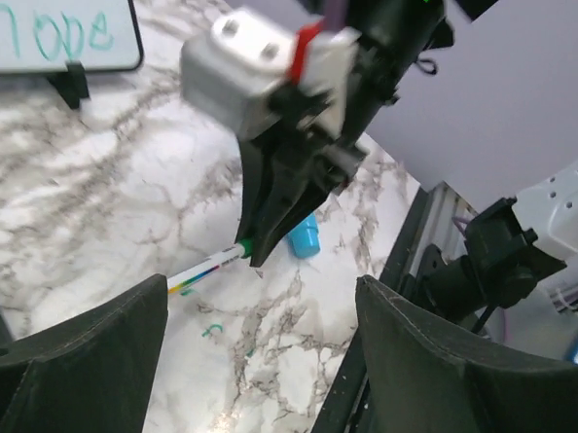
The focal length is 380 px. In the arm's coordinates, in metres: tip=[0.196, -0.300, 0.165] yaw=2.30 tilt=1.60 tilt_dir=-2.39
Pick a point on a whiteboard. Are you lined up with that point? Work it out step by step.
Whiteboard: at (14, 35)
Where the gripper would land if it went straight down: (155, 399)
Gap right in the picture ≈ -0.178 m
Gap up in the picture ≈ 0.226 m
Picture right, in the arm's axes = (cos(yaw), sin(yaw)) = (cos(2.30), sin(2.30)) = (-0.666, 0.746)
Picture up, in the arm's axes = (-sin(yaw), cos(yaw)) = (-0.746, -0.666)
Move = gap right × picture right + gap up × picture up = -0.178 × (-0.666, 0.746) + 0.226 × (-0.746, -0.666) = (-0.050, -0.283) m
Goal = tip + move = (0.196, -0.300) + (-0.050, -0.283) = (0.146, -0.583) m
Length of the move = √((-0.050)² + (-0.283)²) = 0.287 m
Lined up (within 0.02 m)? 0.287 ≥ 0.02, so no
